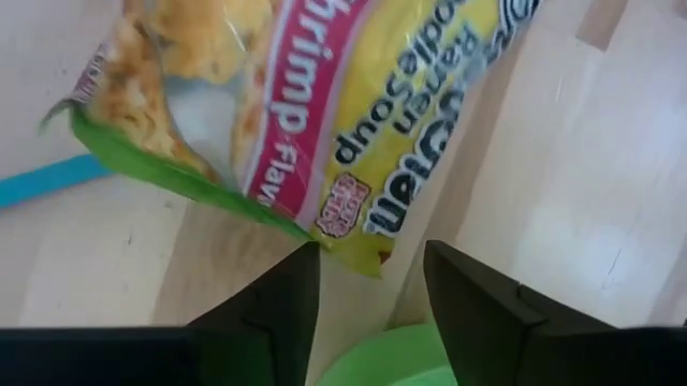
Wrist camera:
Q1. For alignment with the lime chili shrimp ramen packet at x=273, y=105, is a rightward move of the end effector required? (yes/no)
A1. No.

